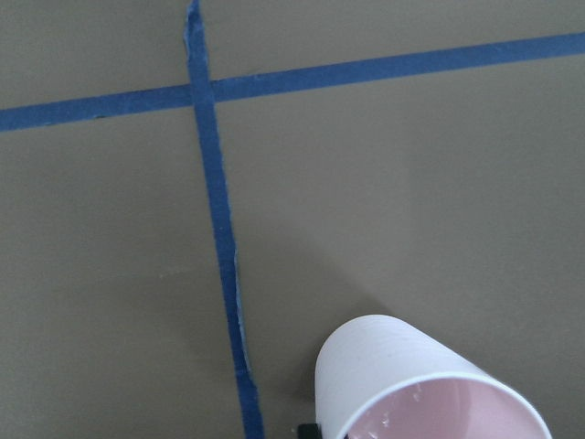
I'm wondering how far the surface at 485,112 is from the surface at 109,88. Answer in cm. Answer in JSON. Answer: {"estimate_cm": 17.7}
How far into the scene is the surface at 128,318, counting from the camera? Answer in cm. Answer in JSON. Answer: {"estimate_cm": 20.6}
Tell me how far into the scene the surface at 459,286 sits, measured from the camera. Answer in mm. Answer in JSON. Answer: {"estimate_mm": 213}
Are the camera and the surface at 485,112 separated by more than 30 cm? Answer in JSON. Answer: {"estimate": false}
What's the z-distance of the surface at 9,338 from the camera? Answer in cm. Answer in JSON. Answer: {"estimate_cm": 20.4}
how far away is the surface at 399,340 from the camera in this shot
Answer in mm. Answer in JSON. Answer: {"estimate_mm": 182}
